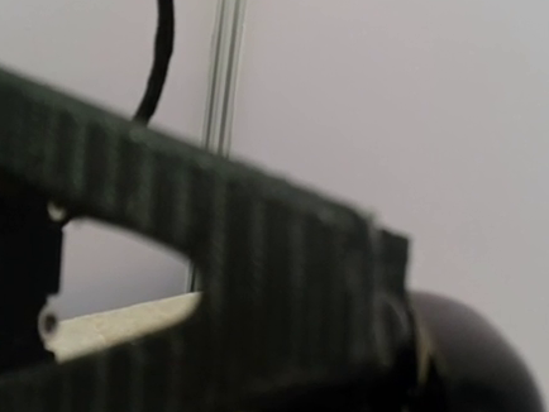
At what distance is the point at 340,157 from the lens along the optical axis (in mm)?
813

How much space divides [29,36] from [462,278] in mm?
580

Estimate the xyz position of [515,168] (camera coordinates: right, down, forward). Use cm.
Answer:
(24.9, -3.9, 64.1)

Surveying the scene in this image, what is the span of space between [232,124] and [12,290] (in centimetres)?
87.8

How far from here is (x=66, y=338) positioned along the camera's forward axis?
77.7 cm

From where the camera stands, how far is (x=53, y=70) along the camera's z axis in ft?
2.537

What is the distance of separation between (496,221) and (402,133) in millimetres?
154

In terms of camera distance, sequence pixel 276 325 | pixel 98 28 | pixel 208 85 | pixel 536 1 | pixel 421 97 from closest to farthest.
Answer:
pixel 276 325, pixel 536 1, pixel 421 97, pixel 98 28, pixel 208 85

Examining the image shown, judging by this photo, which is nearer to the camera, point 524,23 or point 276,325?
point 276,325

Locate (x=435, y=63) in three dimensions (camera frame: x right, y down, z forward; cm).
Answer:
(18.0, -15.9, 69.9)

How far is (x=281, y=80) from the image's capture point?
2.883 ft

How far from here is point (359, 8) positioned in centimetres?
76.8

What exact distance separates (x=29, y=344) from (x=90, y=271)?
2.728ft

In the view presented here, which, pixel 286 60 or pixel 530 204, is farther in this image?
pixel 286 60

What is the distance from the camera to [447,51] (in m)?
0.686

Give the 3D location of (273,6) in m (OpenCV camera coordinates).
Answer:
(-0.002, -0.276, 0.875)

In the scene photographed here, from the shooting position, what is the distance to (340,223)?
0.054 meters

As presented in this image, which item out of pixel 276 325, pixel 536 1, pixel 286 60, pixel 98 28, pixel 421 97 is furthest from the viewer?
pixel 286 60

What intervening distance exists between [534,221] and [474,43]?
200 millimetres

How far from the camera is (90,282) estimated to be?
0.901 m

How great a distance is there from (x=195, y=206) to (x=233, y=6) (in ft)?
2.971

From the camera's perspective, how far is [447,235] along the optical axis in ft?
2.328

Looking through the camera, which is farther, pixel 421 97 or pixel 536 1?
pixel 421 97
